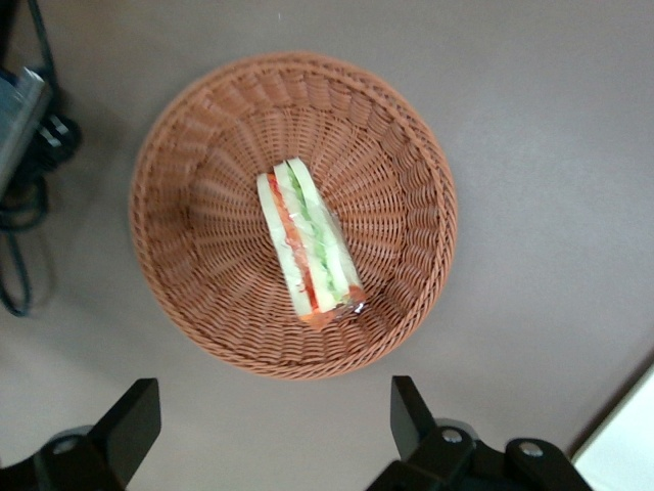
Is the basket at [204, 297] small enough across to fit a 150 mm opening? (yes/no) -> no
